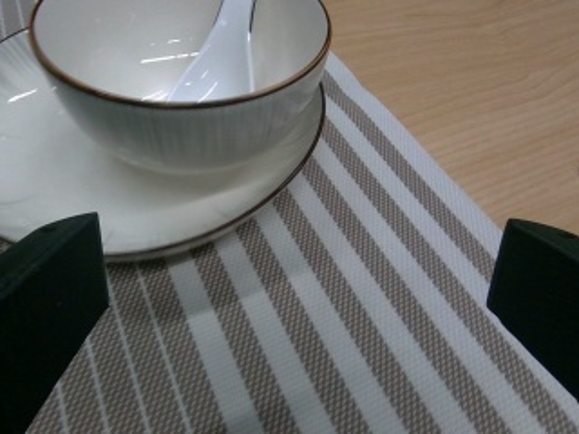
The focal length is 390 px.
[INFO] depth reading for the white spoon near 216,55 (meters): 0.178
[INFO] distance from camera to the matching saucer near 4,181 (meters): 0.171
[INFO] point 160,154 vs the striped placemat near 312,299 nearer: point 160,154
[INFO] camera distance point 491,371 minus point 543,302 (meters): 0.075
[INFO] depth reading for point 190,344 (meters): 0.149
